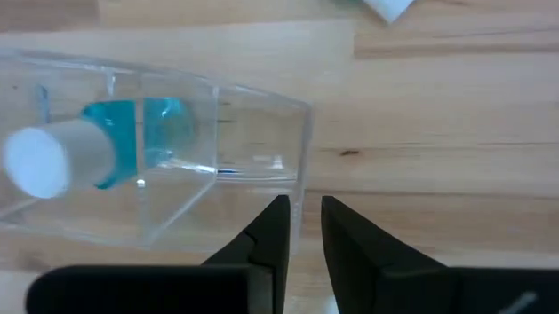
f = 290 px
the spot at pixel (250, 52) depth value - 16.4 cm
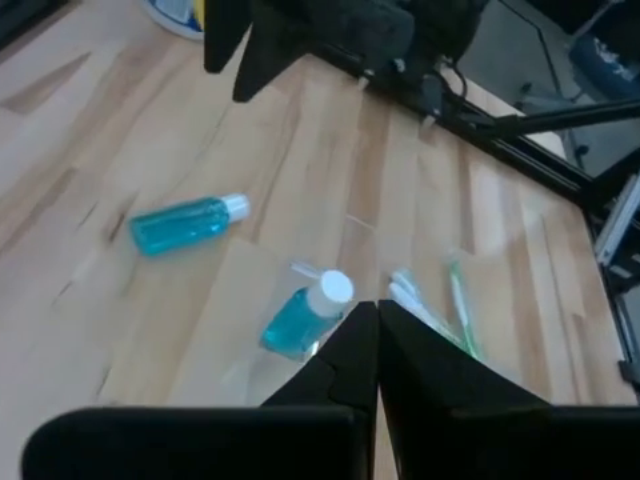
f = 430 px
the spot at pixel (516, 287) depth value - 49.2 cm
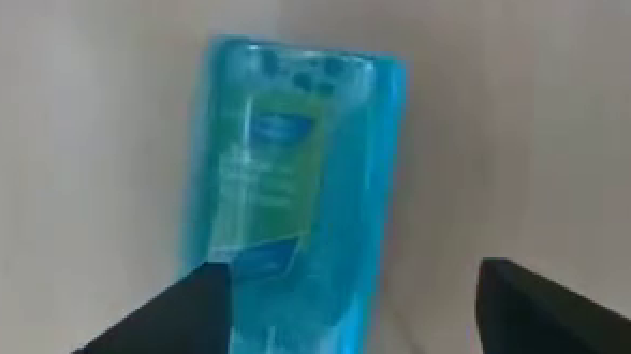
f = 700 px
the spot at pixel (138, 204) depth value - 13.1 cm
